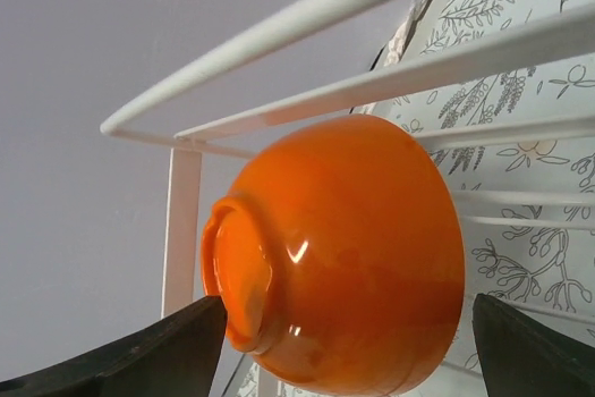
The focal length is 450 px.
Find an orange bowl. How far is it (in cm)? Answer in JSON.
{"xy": [333, 245], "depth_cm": 12.6}
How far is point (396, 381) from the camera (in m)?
0.146
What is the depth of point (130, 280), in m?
0.291
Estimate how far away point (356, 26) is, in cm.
25.6
